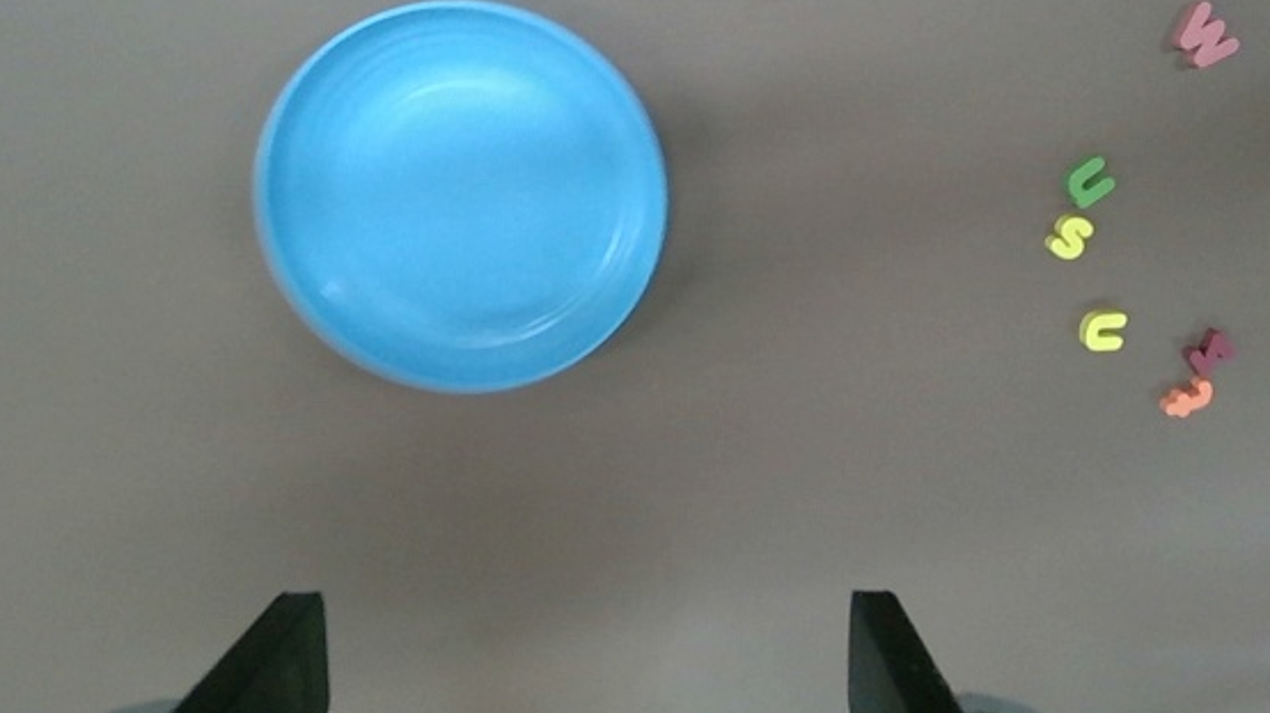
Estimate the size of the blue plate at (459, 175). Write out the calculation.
Actual size ≈ 19.8 cm
Opposite edges: (255, 196), (665, 196)
Apparent size = 665 - 255 = 410 px
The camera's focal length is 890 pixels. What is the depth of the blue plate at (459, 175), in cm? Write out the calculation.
Depth = focal length × actual size / apparent size = 890 × 19.8 / 410 = 43.0 cm
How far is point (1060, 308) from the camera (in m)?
0.520
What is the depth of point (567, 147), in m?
0.450
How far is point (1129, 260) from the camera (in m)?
0.515
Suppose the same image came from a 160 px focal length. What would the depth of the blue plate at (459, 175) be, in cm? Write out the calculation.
Depth = focal length × actual size / apparent size = 160 × 19.8 / 410 = 7.7 cm
